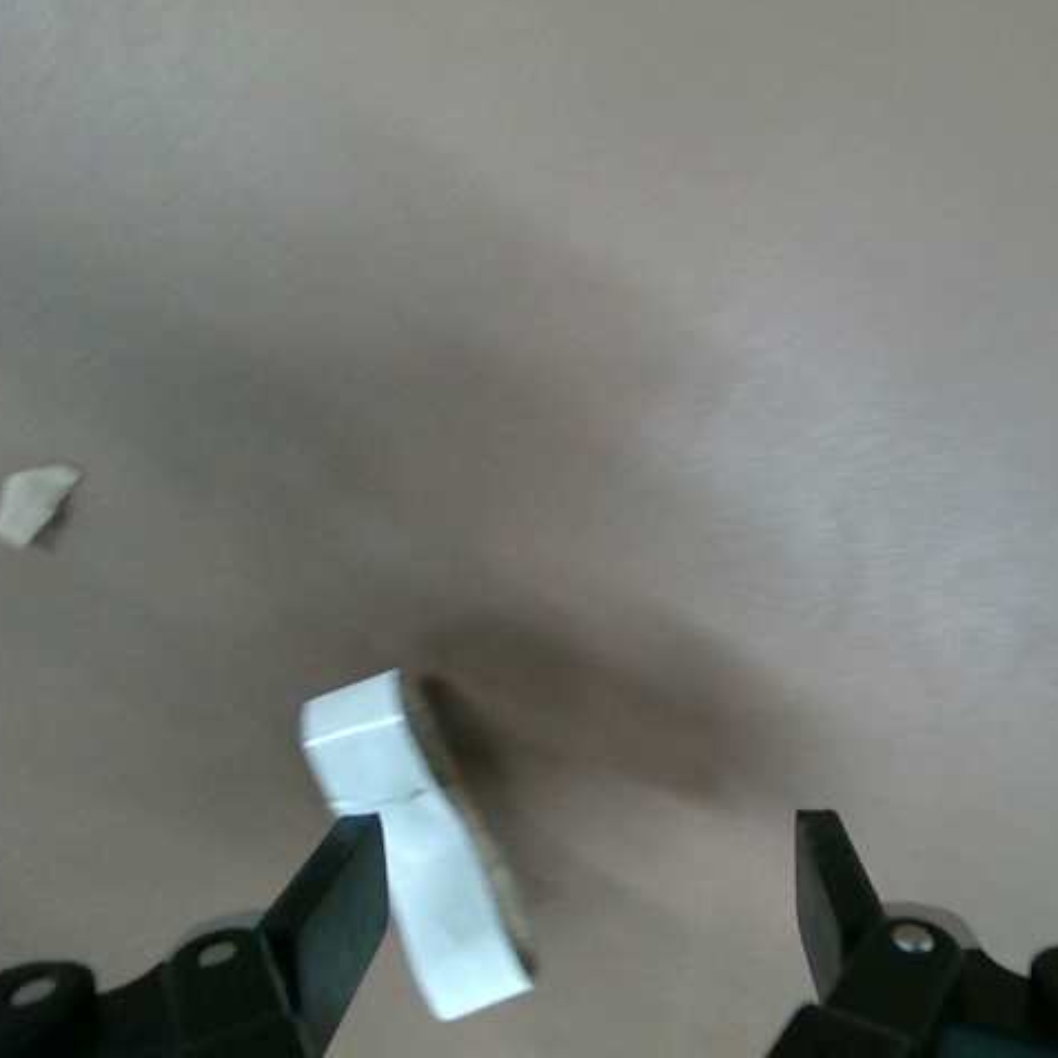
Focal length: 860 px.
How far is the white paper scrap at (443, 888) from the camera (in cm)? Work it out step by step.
Physical span: about 6.6 cm
Endpoints: (345, 687), (498, 1001)
Apparent span = sqrt((498 - 345)^2 + (1001 - 687)^2) = 349 px
Distance from the camera = focal length * physical span / apparent span = 860 * 6.6 / 349 = 16.3 cm
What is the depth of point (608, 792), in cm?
17.5
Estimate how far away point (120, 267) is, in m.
0.160
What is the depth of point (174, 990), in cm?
10.2
